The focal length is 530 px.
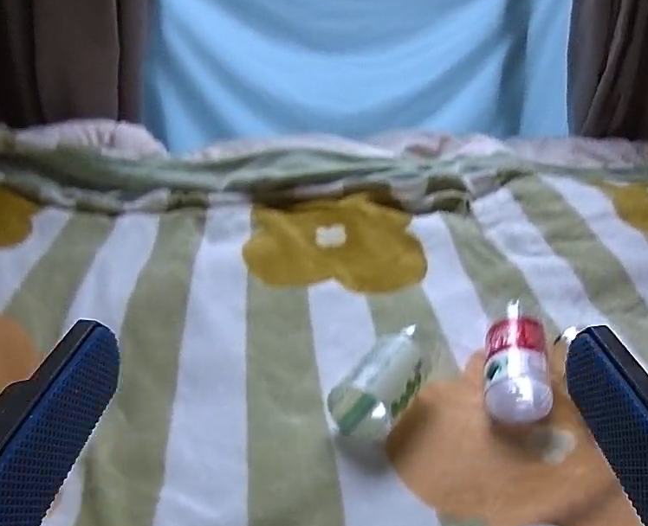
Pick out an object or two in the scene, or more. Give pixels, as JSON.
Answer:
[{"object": "cup", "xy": [567, 336]}]

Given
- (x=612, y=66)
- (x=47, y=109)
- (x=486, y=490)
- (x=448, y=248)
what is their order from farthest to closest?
(x=612, y=66) → (x=47, y=109) → (x=448, y=248) → (x=486, y=490)

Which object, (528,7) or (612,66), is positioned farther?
(528,7)

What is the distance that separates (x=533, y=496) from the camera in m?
0.382

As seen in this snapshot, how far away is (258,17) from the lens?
1136 millimetres

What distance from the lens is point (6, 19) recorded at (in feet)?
2.891

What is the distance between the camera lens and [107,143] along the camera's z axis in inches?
33.04

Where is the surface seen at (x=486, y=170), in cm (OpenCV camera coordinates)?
(27.4, -15.2, 86.4)

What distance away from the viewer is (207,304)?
1.973 feet

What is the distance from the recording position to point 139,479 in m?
0.396

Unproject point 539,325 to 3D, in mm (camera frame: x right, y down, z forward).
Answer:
(214, 68, 505)

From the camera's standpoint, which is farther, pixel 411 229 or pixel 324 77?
pixel 324 77

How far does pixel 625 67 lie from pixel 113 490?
1311mm

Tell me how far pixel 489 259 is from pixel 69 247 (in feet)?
1.839

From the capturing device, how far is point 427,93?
1268mm

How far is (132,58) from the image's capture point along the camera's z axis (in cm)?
102.6

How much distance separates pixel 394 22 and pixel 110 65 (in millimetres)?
667

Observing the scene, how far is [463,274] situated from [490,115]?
0.805 meters
